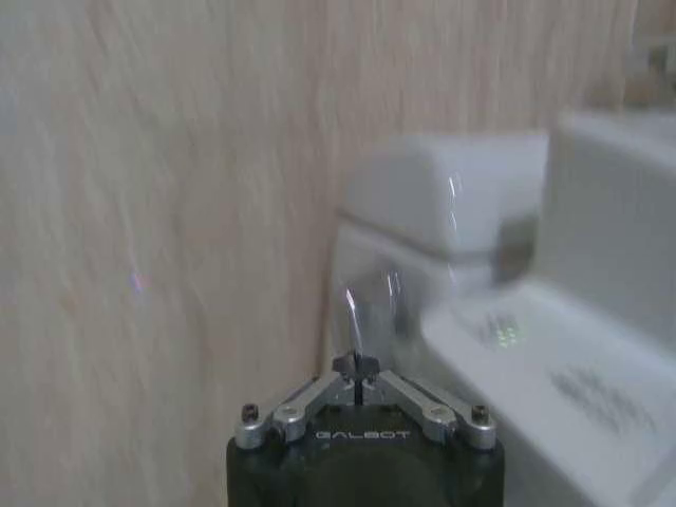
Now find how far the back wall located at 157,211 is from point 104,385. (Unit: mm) It's about 120 mm.
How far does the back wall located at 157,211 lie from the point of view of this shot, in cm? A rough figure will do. I'd estimate 29 cm.
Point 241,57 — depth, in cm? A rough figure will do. I'd say 31 cm.
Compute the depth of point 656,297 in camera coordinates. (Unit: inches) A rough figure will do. 6 in.
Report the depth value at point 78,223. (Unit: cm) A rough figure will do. 26 cm or so.
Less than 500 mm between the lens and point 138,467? Yes.
